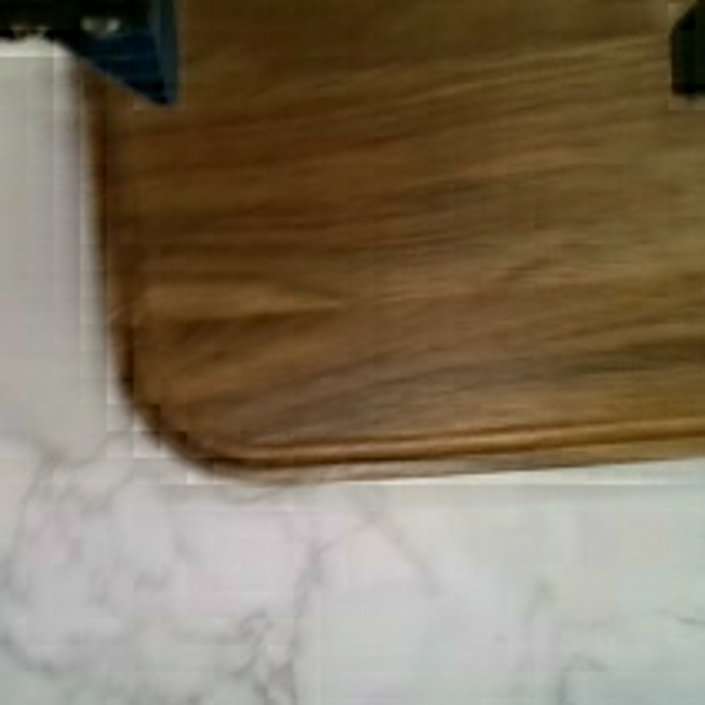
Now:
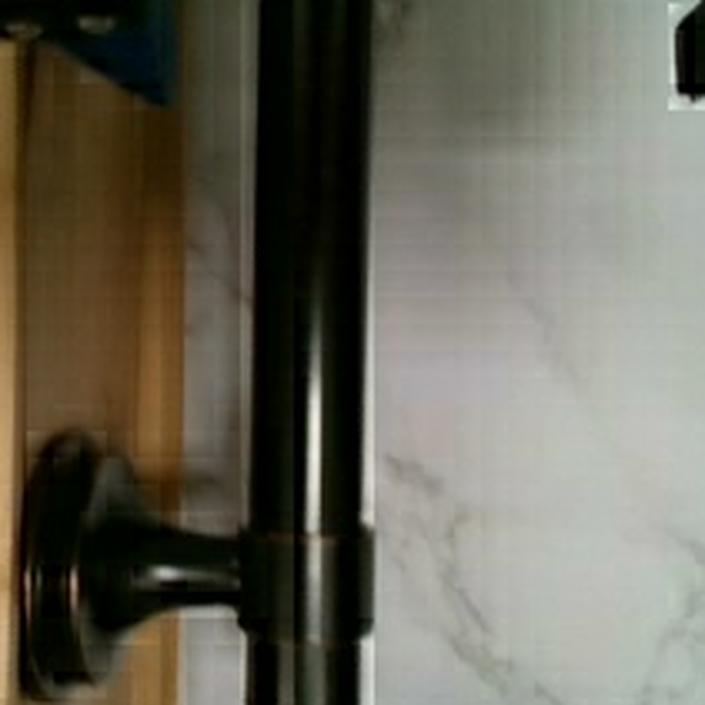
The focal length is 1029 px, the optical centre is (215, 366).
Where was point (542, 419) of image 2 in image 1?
out of view
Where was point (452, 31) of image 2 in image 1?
out of view
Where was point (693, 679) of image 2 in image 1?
[43, 524]
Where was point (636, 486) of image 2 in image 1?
out of view
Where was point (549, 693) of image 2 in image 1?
out of view
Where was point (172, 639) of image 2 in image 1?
out of view
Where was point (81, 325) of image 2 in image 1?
out of view
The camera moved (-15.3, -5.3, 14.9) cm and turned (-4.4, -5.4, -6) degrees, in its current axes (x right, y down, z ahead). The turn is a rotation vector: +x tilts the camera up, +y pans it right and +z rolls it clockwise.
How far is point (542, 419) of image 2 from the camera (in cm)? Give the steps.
Match in image 1: out of view, so can't triangulate
Depth ~ 26.4 cm
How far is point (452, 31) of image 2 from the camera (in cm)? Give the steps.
Match in image 1: out of view, so can't triangulate
Depth ~ 26.7 cm
